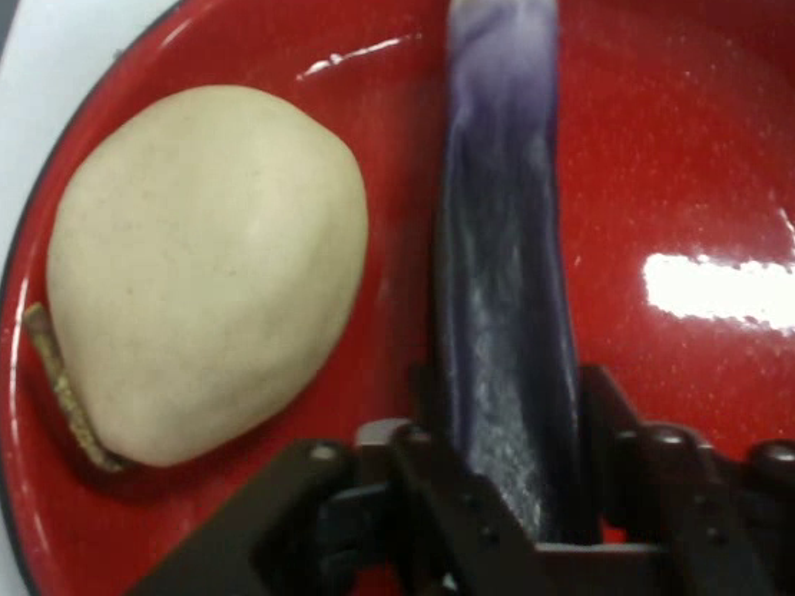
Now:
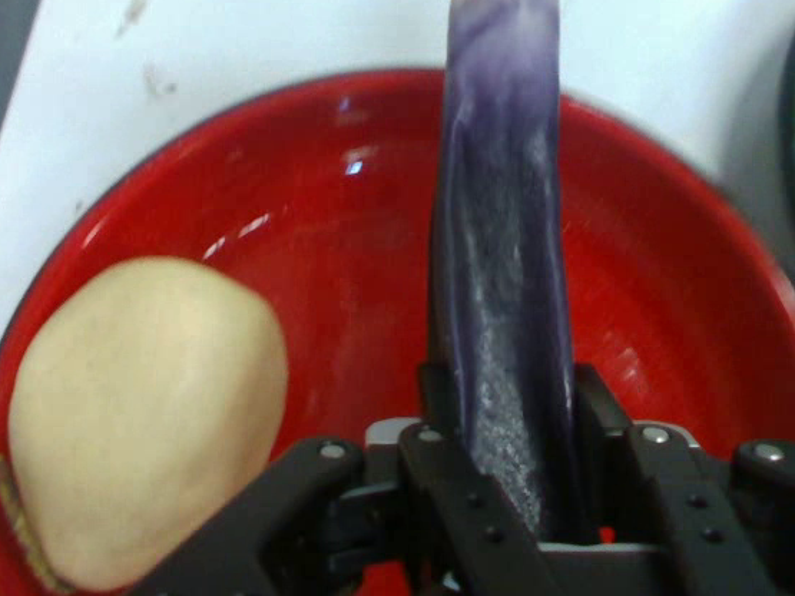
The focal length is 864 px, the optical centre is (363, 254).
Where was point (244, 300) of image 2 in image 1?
[320, 138]
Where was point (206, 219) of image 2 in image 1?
[267, 64]
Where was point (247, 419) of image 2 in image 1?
[327, 269]
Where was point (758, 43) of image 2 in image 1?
out of view
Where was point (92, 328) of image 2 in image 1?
[147, 157]
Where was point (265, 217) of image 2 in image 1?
[333, 64]
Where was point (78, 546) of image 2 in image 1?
[130, 409]
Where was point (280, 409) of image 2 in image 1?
[359, 268]
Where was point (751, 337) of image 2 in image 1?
out of view
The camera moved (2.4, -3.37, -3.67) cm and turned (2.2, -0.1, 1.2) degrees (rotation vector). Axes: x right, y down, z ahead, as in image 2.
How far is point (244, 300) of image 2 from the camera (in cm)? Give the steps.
Same point in image 1: (320, 138)
Lens distortion: small
With the camera's turn undone = (320, 138) rotated by (-2.2, 0.1, -1.2) degrees = (320, 173)
Disparity in y = 173 − 300 = -127 px
Pixels from centre = 173 − 254 = -81 px
Depth = (focal length × move down − pixels from centre × move ahead) ÷ disparity = (864 × (-3.37) − (-81) × (-3.67)) ÷ (-127) = (-2911.68 − 297.27) ÷ (-127) = -3208.95 ÷ (-127) = 25.3 cm
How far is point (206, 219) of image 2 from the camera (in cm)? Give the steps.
Same point in image 1: (267, 64)
Lens distortion: small
With the camera's turn undone = (267, 64) rotated by (-2.2, 0.1, -1.2) degrees = (266, 101)
Disparity in y = 101 − 219 = -118 px
Pixels from centre = 101 − 254 = -153 px
Depth = (focal length × move down − pixels from centre × move ahead) ÷ disparity = (864 × (-3.37) − (-153) × (-3.67)) ÷ (-118) = (-2911.68 − 561.51) ÷ (-118) = -3473.19 ÷ (-118) = 29.4 cm
